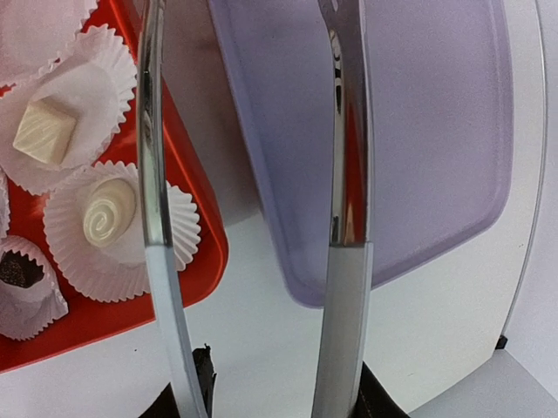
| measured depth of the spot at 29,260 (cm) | 13 |
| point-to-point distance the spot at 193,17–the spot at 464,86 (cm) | 19 |
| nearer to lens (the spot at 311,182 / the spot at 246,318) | spot at 311,182 |
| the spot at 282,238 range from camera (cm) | 18 |
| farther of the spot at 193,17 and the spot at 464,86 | spot at 464,86 |
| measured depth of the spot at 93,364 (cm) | 18 |
